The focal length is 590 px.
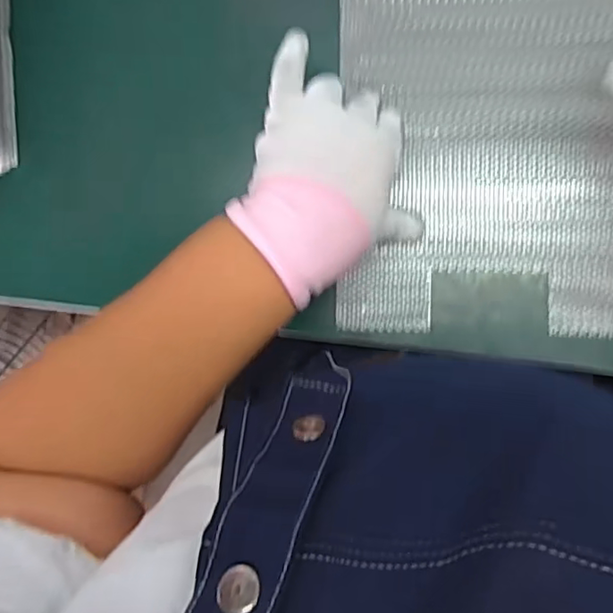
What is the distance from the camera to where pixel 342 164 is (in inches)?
12.67

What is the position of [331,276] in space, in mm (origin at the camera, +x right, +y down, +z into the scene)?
(14, -17, 322)

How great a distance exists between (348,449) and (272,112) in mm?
196

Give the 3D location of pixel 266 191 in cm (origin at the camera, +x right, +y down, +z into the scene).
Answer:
(-2.1, -6.1, 30.8)

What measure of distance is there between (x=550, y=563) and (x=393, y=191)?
0.258 m

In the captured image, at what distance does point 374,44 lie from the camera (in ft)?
1.293

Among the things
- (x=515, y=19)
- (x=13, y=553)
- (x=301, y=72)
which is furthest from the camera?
(x=515, y=19)

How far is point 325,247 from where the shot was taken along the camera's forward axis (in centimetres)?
30.7

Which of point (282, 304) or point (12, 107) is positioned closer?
point (282, 304)

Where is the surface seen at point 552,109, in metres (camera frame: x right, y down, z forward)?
(0.164, -0.132, 0.382)

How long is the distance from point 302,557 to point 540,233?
273 mm

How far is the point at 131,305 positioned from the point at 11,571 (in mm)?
139

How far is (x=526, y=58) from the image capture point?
1.255ft

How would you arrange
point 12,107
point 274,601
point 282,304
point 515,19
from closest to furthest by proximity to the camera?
point 274,601 < point 282,304 < point 515,19 < point 12,107

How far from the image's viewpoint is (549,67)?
1.249 ft

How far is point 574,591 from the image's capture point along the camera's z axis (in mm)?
185

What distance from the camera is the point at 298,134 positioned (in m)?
0.332

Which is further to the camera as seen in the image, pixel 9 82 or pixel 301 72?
pixel 9 82

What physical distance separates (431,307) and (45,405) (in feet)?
0.790

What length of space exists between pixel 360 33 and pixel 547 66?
0.418ft

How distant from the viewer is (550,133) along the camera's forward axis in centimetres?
38.3

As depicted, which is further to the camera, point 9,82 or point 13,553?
point 9,82

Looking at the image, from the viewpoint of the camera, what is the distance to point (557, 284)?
0.387m
